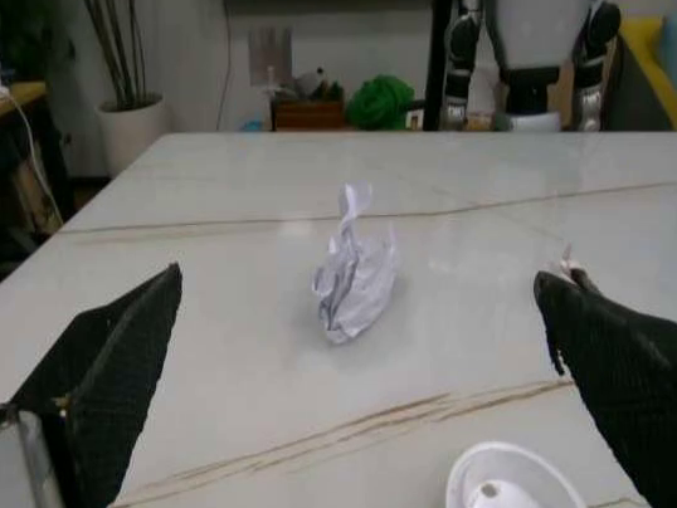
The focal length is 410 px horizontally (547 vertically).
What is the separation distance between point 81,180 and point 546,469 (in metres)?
3.161

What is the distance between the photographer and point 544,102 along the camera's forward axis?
0.955m

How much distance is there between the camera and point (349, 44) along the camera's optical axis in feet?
7.770

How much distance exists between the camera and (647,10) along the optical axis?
2.220m

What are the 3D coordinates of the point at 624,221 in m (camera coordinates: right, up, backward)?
(0.410, 0.034, -0.603)

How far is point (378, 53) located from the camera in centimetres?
238.4

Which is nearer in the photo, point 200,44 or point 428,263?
point 428,263

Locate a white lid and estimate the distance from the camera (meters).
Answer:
(519, 502), 0.296 meters

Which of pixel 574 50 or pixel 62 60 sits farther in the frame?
pixel 62 60

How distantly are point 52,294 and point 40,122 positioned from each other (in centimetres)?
132.4

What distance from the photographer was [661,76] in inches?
77.47

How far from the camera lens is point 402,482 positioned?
31.0 centimetres

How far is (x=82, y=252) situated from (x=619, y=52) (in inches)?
99.66

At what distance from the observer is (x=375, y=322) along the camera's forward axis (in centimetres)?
44.4

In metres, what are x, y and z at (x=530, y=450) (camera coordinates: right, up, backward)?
(0.154, -0.119, -0.331)

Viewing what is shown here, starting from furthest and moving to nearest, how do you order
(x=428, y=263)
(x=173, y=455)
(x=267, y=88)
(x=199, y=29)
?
1. (x=199, y=29)
2. (x=267, y=88)
3. (x=428, y=263)
4. (x=173, y=455)

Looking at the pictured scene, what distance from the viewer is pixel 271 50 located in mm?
1878

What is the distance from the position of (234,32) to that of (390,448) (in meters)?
2.400
